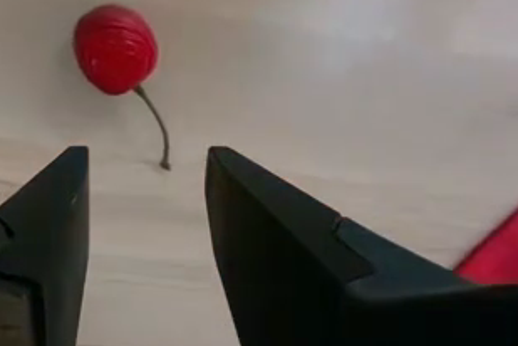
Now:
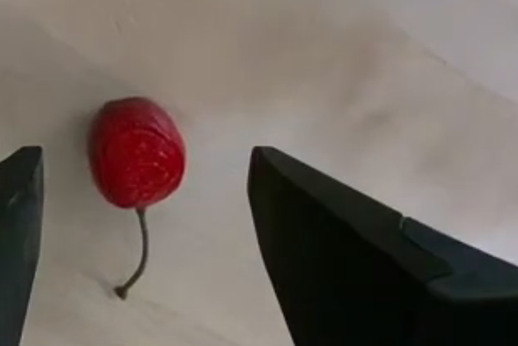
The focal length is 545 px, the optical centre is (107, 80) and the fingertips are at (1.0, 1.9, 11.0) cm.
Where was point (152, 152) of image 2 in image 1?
[121, 43]
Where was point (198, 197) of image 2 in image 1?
[182, 63]
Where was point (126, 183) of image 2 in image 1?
[115, 76]
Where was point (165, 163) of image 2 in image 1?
[134, 48]
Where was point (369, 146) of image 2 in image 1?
out of view
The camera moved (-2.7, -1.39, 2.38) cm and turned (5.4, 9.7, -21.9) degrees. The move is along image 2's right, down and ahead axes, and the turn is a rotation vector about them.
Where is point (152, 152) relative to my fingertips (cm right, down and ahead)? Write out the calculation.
Same point in image 1: (121, 43)
Lens distortion: small
With the camera's turn undone = (121, 43) rotated by (-5.4, -9.7, 21.9) degrees = (34, 84)
Parallax in x = 34 − 152 = -118 px
Pixels from centre = 34 − 107 = -73 px
Depth = (focal length × move right − pixels from centre × move ahead) / parallax = (545 × (-2.7) − (-73) × 2.38) / (-118) = (-1471.5 − (-173.74)) / (-118) = -1297.76 / (-118) = 11.0 cm
Right of the camera = (x − centre x) × depth / focal length = (152 − 107) × 11.0 / 545 = 0.9 cm
Down from the camera = (y − centre y) × depth / focal length = (152 − 80) × 11.0 / 545 = 1.5 cm
From the fingertips = (right, down, depth) − fingertips = (0.9, 1.5, 11.0) − (1.0, 1.9, 11.0) = (-0.1, -0.4, 0.0) cm
Between the fingers? yes
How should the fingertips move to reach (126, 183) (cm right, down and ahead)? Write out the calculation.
Same point in image 1: (115, 76)
Lens distortion: small
With the camera's turn undone = (115, 76) rotated by (-5.4, -9.7, 21.9) degrees = (15, 112)
Parallax in x = 15 − 126 = -111 px
Pixels from centre = 15 − 107 = -92 px
Depth = (focal length × move right − pixels from centre × move ahead) / parallax = (545 × (-2.7) − (-92) × 2.38) / (-111) = (-1471.5 − (-218.96)) / (-111) = -1252.54 / (-111) = 11.3 cm
Right of the camera = (x − centre x) × depth / focal length = (126 − 107) × 11.3 / 545 = 0.4 cm
Down from the camera = (y − centre y) × depth / focal length = (183 − 80) × 11.3 / 545 = 2.1 cm
From the fingertips = (right, down, depth) − fingertips = (0.4, 2.1, 11.3) − (1.0, 1.9, 11.0) = (-0.6, 0.2, 0.3) cm
Between the fingers? yes
